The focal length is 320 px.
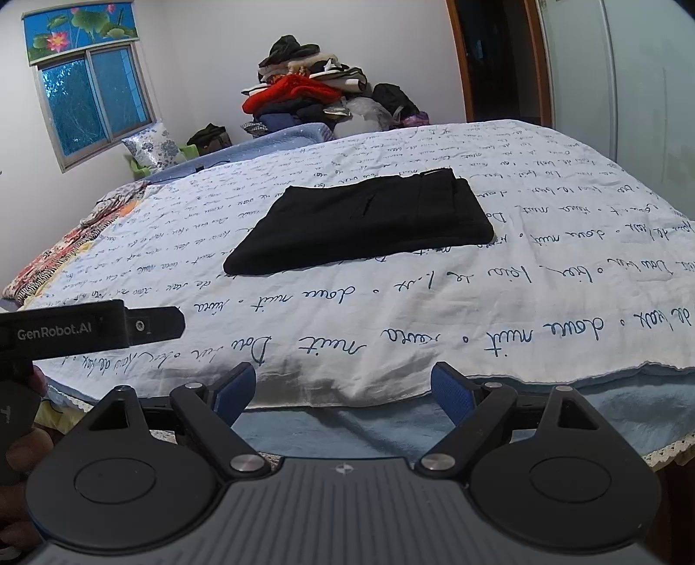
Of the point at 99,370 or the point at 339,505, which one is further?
the point at 99,370

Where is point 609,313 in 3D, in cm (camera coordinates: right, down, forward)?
(18.3, 1.3, 17.3)

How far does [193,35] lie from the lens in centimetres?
216.2

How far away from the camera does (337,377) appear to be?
201 millimetres

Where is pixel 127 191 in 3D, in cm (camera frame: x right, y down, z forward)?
(-108.5, -50.6, 128.4)

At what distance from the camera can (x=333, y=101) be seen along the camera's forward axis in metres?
2.050

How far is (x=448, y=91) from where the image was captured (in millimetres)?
2163

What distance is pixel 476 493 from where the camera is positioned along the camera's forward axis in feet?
0.152

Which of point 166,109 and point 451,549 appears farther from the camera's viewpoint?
point 166,109

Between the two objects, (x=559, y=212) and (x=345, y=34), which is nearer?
(x=559, y=212)

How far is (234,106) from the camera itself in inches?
102.82

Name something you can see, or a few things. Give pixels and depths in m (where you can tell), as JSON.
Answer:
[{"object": "floral pillow", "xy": [152, 146], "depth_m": 2.125}, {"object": "folded pants", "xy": [365, 222]}]

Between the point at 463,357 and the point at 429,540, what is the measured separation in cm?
16.1

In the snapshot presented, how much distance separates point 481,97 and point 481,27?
83.3 cm

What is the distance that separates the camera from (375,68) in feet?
7.109

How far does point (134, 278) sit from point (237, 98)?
2.877m

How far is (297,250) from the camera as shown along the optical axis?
0.334m

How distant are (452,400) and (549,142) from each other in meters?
0.666
